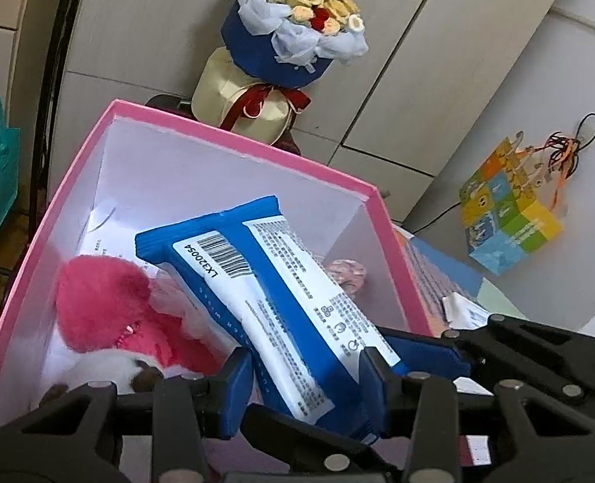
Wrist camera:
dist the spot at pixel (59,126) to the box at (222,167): 79.7 centimeters
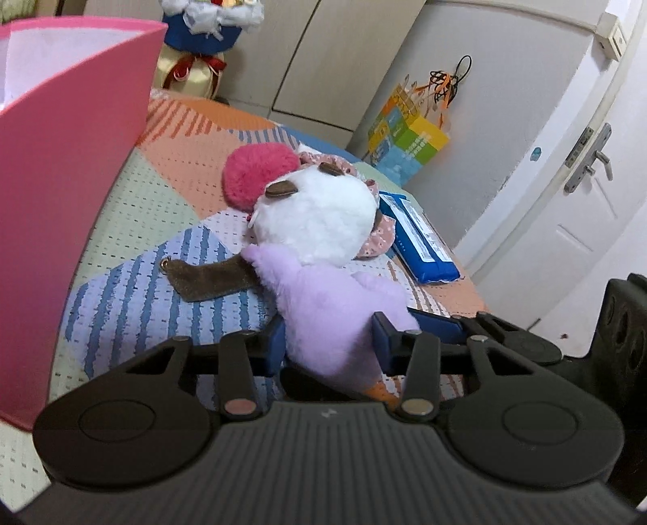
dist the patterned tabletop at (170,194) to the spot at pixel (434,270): 23.9 centimeters
